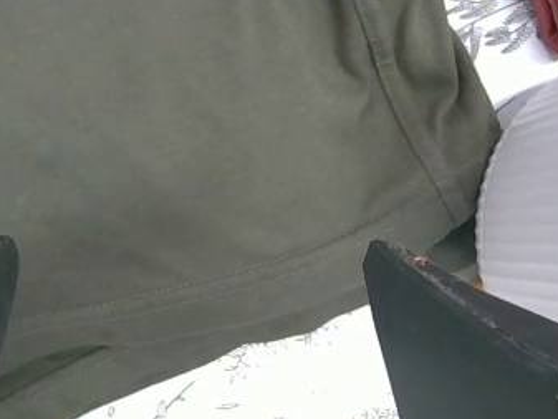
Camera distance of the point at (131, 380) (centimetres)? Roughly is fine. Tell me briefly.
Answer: The point at (131, 380) sits 23 centimetres from the camera.
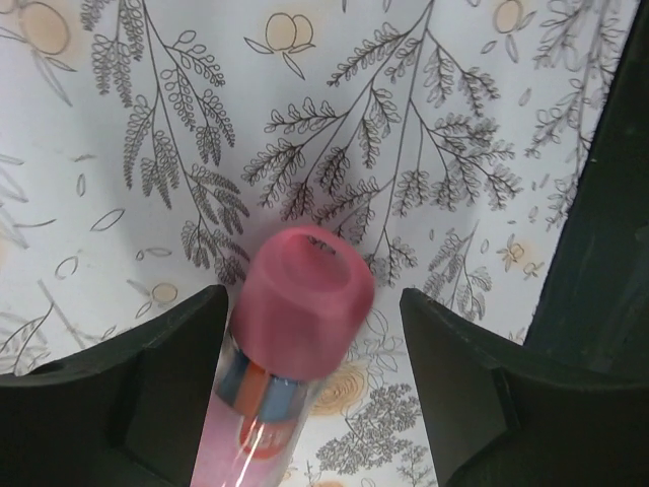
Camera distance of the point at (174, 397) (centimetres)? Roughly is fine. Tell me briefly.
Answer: The point at (174, 397) sits 10 centimetres from the camera.
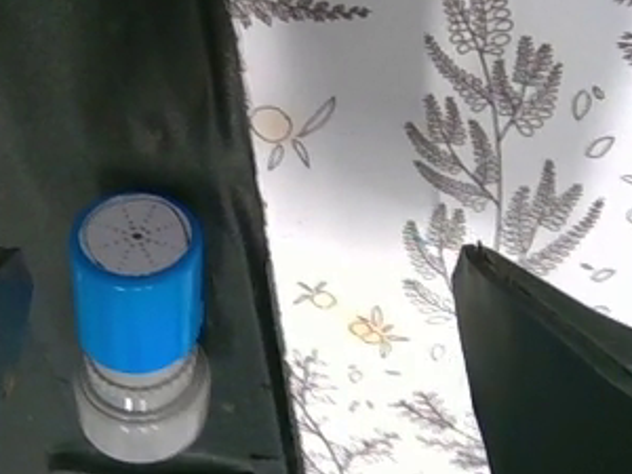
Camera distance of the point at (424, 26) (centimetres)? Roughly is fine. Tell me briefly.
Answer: The point at (424, 26) sits 13 centimetres from the camera.
